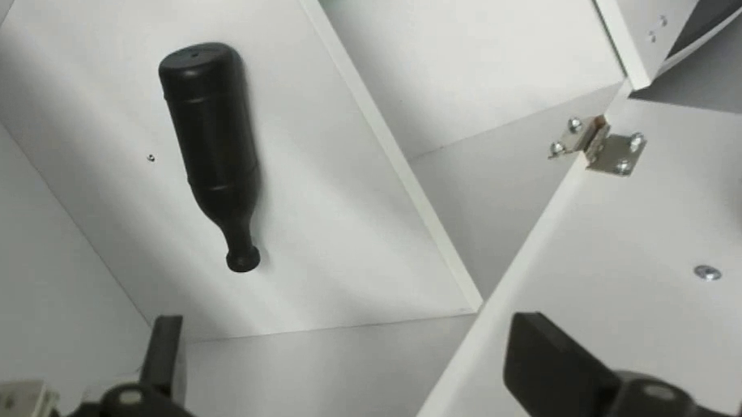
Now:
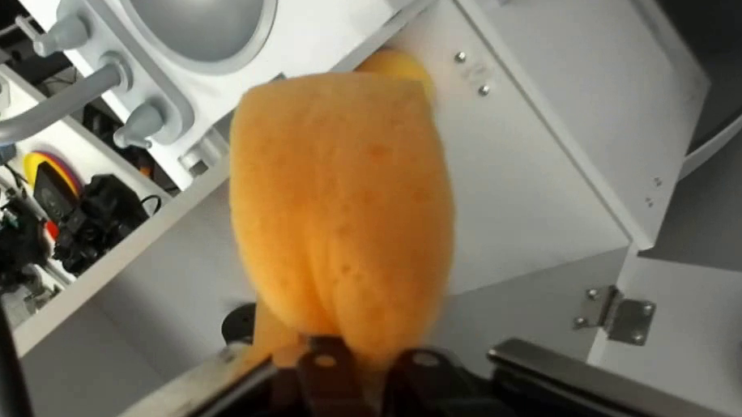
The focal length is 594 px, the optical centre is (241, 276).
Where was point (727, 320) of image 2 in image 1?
[730, 153]
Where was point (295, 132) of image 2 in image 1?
out of view
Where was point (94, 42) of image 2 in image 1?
out of view
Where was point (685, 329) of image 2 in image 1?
[680, 162]
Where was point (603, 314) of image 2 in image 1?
[584, 143]
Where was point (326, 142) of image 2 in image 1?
out of view
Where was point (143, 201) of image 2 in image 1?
hidden
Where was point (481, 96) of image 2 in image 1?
out of view
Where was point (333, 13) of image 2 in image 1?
out of view
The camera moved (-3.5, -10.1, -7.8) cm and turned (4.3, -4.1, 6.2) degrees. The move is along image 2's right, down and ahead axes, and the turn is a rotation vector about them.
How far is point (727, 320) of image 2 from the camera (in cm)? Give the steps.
Match in image 1: (730, 153)
Lens distortion: small
Corrected for the turn = (730, 153) rotated by (-4.3, 4.1, -6.2) degrees = (782, 136)
Shift in y = 136 - 320 = -184 px
Pixels from centre = 136 - 276 = -140 px
Depth = (focal length * move down - pixels from centre * move ahead) / shift = (594 * (-10.1) - (-140) * (-7.8)) / (-184) = (-5999.4 - 1092) / (-184) = -7091.4 / (-184) = 38.5 cm
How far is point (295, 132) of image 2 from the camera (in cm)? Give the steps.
Match in image 1: out of view, so can't triangulate
Depth ~ 14.1 cm
